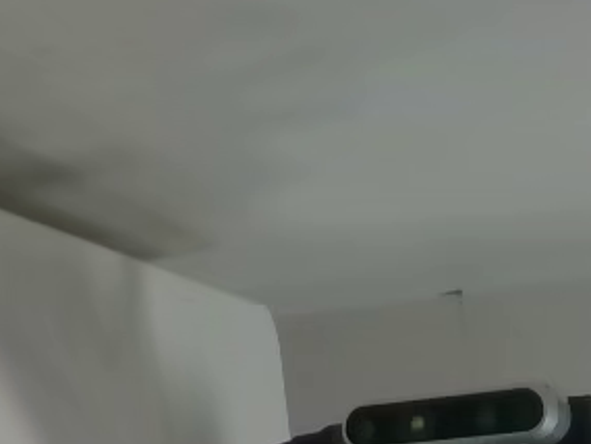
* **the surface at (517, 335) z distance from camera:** 916 millimeters
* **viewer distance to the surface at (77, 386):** 496 millimeters
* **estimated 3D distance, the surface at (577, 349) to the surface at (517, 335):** 45 millimeters
